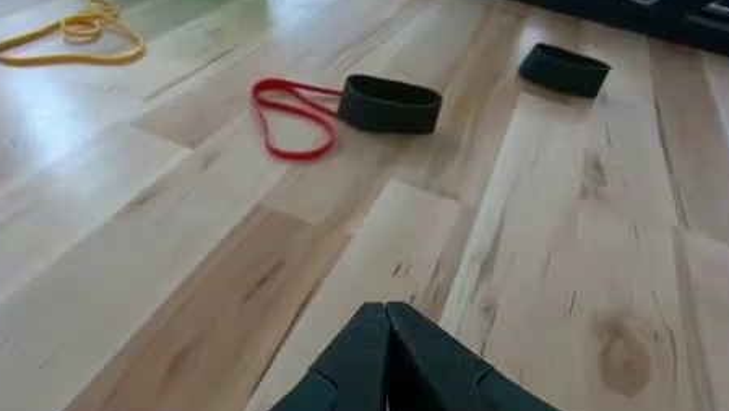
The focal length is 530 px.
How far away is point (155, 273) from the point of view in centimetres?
18.3

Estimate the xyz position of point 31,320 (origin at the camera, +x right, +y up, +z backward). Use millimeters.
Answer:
(-105, -36, -159)

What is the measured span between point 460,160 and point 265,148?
100 millimetres

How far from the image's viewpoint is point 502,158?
0.284 m

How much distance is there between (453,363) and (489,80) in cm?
31.2

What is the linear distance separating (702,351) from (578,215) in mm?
80

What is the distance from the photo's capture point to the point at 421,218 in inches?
9.16

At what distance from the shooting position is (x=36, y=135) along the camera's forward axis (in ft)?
0.765

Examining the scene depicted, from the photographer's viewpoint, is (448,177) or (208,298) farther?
(448,177)

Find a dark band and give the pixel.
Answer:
[390,106]

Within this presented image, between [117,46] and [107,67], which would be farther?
[117,46]

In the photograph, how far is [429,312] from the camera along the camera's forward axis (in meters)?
0.190

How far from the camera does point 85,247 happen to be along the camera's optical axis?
18.7 centimetres

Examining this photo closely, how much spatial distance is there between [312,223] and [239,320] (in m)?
0.059

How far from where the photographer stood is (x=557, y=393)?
0.564ft

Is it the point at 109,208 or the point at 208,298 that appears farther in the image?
the point at 109,208

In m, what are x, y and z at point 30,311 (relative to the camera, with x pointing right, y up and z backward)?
(-0.108, -0.034, -0.162)

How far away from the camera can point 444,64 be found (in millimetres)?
371
